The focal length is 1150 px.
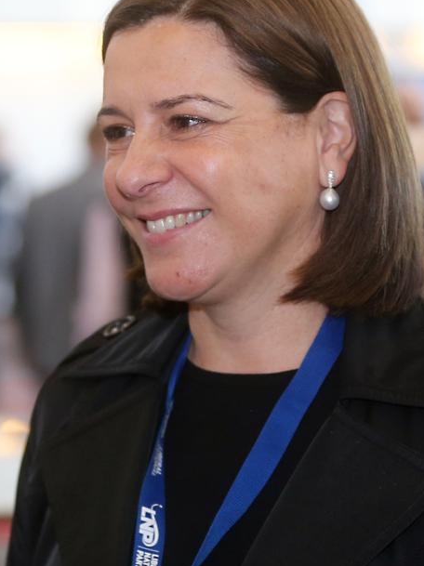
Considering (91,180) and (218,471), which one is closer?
(218,471)

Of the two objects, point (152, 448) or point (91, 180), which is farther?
point (91, 180)

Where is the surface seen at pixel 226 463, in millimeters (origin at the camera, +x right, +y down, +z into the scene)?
(21, 262, 1668)

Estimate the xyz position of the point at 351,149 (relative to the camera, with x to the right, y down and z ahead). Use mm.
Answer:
(202, -193, 1659)

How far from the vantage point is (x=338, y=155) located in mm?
1656

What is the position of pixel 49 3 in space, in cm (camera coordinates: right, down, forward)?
(-141, -244, 1005)

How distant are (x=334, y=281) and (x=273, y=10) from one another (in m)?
0.39

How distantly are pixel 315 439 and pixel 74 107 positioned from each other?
974cm

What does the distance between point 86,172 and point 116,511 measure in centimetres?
433

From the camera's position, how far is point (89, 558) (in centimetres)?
166

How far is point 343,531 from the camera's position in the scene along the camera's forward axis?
4.93 ft

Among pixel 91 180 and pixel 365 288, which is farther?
pixel 91 180

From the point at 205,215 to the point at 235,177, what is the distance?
0.07 m

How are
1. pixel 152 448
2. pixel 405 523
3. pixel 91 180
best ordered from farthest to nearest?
pixel 91 180 → pixel 152 448 → pixel 405 523

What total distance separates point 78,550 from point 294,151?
0.66 m

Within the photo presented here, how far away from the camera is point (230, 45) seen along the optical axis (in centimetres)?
155

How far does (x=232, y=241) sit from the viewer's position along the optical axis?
62.6 inches

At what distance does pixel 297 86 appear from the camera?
1577 mm

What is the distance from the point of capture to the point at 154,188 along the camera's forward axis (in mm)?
1585

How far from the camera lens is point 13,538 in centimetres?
185

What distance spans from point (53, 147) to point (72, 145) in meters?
0.19

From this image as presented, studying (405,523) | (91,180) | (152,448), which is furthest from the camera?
(91,180)

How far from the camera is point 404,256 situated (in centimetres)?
172
